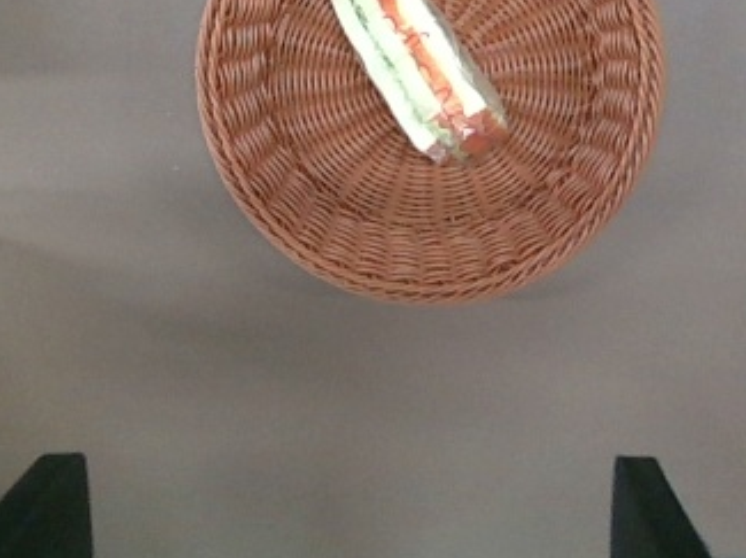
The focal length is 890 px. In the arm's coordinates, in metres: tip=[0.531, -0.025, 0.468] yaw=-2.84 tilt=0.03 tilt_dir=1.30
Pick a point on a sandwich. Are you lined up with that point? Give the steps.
Sandwich: pixel (414, 56)
Spot straight below the gripper: (413, 131)
Offset right in the picture ~ 0.003 m
Offset up in the picture ~ 0.058 m
Picture right, in the arm's axes = (cos(yaw), sin(yaw)) = (cos(-2.84), sin(-2.84)) = (-0.955, -0.297)
Picture up, in the arm's axes = (-sin(yaw), cos(yaw)) = (0.297, -0.955)
Move = offset right * picture right + offset up * picture up = 0.003 * (-0.955, -0.297) + 0.058 * (0.297, -0.955) = (0.014, -0.056) m
Target = tip + move = (0.531, -0.025) + (0.014, -0.056) = (0.545, -0.081) m
Length of the move = sqrt(0.014**2 + (-0.056)**2) = 0.058 m
Lined up (within 0.02 m)? 0.058 >= 0.02, so no
